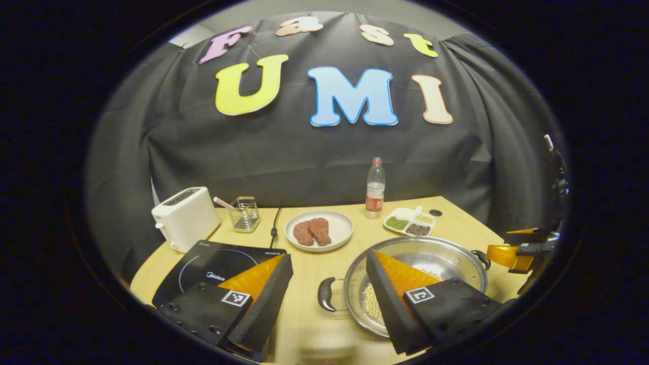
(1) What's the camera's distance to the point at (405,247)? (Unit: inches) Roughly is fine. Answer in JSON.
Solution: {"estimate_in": 12}
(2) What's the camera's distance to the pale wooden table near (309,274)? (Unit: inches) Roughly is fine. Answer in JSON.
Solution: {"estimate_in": 13}
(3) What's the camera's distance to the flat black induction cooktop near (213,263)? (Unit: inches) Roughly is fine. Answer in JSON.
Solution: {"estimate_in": 11}
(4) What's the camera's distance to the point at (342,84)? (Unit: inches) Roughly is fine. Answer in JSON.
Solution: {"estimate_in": 21}
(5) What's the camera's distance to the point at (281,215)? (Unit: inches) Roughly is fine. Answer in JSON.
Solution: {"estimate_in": 25}
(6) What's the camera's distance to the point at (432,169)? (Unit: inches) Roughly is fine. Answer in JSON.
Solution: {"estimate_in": 25}
